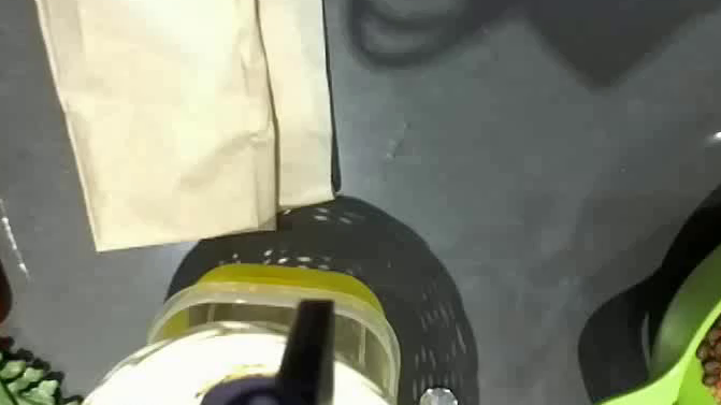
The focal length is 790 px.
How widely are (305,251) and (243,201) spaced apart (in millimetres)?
44

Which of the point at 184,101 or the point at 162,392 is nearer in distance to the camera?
the point at 162,392

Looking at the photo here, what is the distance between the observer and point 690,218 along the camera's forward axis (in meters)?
0.39

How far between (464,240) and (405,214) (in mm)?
33

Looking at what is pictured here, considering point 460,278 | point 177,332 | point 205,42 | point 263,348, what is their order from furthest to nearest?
point 460,278 > point 205,42 > point 177,332 > point 263,348

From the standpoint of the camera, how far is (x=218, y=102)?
38.1 centimetres

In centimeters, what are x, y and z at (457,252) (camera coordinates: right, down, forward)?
(5.0, 2.6, 40.0)

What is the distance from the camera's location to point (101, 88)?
38.3 centimetres

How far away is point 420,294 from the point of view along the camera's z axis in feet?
1.33

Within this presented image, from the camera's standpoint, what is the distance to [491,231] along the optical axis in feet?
1.30

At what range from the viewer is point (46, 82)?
0.39 metres

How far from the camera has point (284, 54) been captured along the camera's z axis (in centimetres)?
37.9

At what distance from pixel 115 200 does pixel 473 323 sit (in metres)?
0.19

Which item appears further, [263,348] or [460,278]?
[460,278]

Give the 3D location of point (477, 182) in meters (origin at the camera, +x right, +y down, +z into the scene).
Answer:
(0.058, -0.010, 0.390)

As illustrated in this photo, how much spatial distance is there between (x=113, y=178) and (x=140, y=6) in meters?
0.08

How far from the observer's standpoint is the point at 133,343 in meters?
0.42

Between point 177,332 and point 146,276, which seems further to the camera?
point 146,276

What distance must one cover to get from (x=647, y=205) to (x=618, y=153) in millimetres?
32

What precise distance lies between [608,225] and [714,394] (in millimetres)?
102

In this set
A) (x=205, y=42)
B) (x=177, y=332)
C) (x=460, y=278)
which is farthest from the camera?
(x=460, y=278)

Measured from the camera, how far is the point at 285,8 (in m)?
0.37

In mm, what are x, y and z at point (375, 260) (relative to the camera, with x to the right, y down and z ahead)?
(8, 30, 403)
